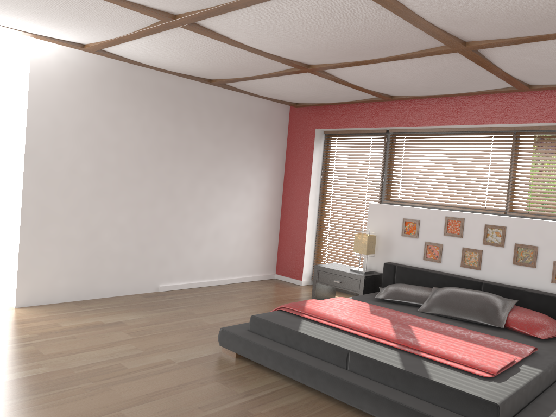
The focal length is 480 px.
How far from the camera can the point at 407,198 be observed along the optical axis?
5.62m

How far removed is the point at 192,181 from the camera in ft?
18.5

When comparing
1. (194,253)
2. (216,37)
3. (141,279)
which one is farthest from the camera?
(194,253)

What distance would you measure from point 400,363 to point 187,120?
12.2 ft

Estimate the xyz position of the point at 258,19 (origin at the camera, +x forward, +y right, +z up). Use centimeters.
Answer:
(305, -12, 120)

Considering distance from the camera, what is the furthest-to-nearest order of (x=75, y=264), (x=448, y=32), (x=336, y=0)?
1. (x=75, y=264)
2. (x=448, y=32)
3. (x=336, y=0)

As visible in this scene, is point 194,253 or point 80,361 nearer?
point 80,361

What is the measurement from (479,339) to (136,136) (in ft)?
12.4

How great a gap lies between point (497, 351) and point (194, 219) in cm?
361

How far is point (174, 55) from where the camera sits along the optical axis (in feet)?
13.3

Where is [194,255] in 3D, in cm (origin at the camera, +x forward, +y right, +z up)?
(577, -101, -56)

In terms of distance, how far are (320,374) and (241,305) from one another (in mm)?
2257

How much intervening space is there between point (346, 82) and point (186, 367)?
2.98 m

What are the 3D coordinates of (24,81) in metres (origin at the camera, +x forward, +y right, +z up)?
(4.36, -2.30, 1.15)

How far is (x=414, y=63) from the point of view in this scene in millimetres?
3799

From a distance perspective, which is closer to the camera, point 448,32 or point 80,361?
point 448,32

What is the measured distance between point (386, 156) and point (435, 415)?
3.80m

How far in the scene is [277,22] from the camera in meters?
3.05

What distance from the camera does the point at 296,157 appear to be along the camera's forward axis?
6615 millimetres

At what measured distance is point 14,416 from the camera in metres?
2.50

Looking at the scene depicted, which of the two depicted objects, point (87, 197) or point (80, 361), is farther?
point (87, 197)

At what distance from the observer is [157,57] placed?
4.21m

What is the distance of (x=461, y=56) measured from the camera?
3.57 metres
